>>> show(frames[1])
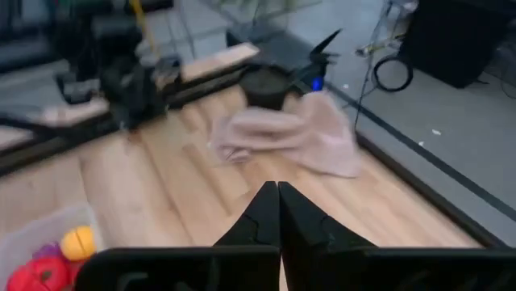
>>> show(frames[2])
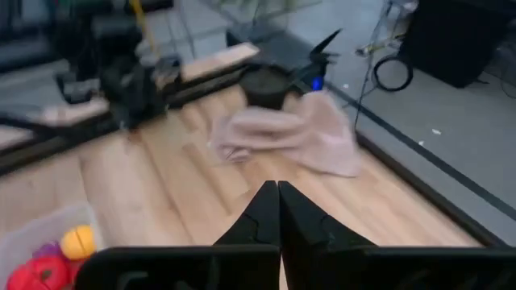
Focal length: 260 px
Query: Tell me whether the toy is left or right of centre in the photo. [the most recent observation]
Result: left
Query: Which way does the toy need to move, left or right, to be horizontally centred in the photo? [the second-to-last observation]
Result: right
